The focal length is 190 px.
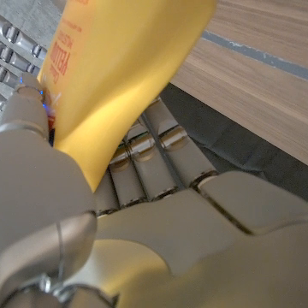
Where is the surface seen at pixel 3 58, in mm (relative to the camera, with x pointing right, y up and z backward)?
(-179, 106, -194)

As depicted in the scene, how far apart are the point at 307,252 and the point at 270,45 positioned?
0.222 meters

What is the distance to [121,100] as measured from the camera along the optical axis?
81 mm

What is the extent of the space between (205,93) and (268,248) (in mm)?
437

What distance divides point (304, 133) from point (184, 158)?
31.7cm

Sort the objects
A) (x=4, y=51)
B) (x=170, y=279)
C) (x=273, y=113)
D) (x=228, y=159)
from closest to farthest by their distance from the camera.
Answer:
(x=170, y=279) < (x=4, y=51) < (x=273, y=113) < (x=228, y=159)

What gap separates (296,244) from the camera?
2.32 inches

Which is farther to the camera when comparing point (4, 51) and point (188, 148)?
point (4, 51)

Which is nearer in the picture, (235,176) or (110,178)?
(235,176)

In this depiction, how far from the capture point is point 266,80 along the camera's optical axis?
0.937ft

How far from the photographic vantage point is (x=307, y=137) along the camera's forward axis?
1.151 ft

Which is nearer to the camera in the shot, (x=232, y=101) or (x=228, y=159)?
(x=232, y=101)

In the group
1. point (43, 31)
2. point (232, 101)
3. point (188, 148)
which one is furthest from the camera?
point (43, 31)

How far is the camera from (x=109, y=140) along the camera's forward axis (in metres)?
0.086

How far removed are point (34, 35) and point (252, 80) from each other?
0.755 metres

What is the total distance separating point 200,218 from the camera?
0.220 feet

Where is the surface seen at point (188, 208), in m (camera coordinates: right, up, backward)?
(0.011, -0.017, -0.070)

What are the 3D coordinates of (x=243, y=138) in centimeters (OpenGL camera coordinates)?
(19.0, 3.0, -49.1)

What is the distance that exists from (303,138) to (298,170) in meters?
0.111

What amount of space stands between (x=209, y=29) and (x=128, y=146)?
0.218 meters

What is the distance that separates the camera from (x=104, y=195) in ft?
0.312

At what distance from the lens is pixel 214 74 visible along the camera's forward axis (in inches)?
14.02

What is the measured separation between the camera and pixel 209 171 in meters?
0.092
